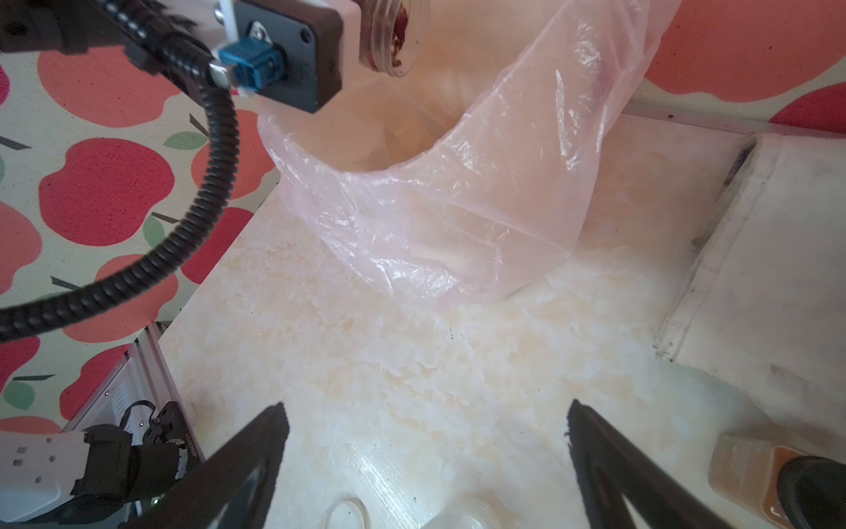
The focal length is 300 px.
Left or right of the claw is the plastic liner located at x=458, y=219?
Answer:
right
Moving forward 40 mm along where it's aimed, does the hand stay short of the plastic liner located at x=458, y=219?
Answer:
yes
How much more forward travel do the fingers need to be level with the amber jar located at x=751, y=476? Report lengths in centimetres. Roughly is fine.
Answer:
5 cm
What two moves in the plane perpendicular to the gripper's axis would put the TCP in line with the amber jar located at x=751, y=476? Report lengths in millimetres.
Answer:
right: 213 mm, down: 121 mm
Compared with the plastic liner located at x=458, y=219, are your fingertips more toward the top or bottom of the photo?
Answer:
bottom
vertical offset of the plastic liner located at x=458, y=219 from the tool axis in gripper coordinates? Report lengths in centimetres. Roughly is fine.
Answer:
up: 4 cm
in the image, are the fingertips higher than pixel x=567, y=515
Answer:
yes
